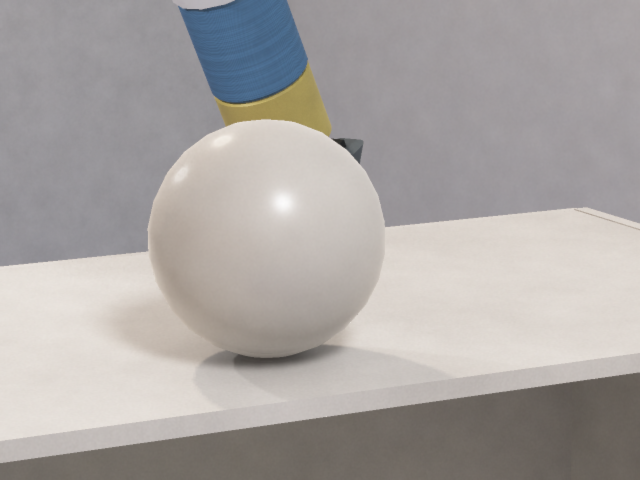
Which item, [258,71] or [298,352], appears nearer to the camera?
[298,352]

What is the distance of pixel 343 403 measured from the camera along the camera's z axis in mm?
554

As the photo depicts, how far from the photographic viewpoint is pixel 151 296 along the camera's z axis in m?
0.667

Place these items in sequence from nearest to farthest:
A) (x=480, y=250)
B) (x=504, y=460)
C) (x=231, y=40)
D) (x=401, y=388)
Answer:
1. (x=401, y=388)
2. (x=480, y=250)
3. (x=504, y=460)
4. (x=231, y=40)

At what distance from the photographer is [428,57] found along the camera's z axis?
12.945ft

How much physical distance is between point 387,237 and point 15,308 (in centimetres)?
15.9

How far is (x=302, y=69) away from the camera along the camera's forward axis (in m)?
1.327

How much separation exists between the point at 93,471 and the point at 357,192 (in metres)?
0.212

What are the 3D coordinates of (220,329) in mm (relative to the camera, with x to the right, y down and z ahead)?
(-27, 24, 570)

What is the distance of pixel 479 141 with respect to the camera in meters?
3.854

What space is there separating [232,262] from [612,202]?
307.4 cm

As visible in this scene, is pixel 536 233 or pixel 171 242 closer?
pixel 171 242

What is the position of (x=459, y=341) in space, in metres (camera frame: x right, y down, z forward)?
(0.040, 0.029, 0.607)

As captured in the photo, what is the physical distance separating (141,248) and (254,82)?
291.0 cm

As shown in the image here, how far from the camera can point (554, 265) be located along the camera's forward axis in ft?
2.318

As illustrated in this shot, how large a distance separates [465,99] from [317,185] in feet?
10.927

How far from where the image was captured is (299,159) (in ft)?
1.852

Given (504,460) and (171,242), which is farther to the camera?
(504,460)

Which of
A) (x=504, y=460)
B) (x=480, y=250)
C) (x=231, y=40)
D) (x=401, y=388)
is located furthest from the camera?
(x=231, y=40)

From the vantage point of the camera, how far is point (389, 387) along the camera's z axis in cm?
55.9

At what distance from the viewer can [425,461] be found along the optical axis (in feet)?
2.609

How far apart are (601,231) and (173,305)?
0.234 metres

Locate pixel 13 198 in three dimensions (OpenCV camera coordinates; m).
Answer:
(-0.587, -0.080, 4.014)
